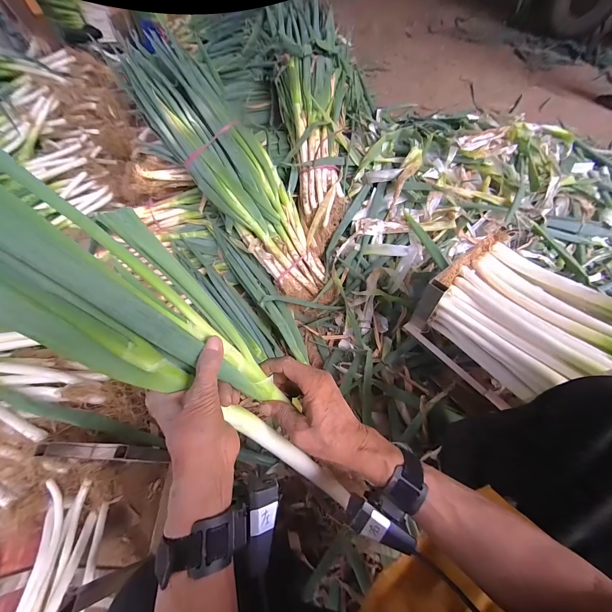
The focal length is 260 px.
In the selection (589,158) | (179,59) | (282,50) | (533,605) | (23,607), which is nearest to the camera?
(533,605)

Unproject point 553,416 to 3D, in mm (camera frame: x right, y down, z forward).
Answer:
(359, 160, 379)

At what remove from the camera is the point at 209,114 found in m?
0.87

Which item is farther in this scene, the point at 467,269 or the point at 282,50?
the point at 282,50

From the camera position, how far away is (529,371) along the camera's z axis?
1.820 ft

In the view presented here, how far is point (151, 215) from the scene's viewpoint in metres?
1.06

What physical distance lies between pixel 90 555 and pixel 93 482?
5.39 inches

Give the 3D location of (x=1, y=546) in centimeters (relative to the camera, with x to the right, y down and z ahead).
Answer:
(-78.7, 62.1, 67.7)

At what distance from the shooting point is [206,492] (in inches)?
8.63

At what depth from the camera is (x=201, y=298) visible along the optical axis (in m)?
0.28

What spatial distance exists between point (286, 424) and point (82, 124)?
77.43 inches

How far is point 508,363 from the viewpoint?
59.0 cm

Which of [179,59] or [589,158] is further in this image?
[589,158]

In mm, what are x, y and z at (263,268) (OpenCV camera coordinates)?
(-162, -141, 995)

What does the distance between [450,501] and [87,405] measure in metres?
0.80

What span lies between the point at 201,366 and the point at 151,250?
12.1 cm

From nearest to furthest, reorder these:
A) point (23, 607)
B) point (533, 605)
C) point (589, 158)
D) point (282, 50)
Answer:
point (533, 605) → point (23, 607) → point (282, 50) → point (589, 158)

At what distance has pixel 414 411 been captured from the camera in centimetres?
75.0

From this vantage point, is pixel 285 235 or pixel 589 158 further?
pixel 589 158

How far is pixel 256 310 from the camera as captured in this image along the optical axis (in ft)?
3.26

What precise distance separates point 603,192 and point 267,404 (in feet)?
5.27

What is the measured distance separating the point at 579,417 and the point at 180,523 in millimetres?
484

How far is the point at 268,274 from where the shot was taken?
994 mm
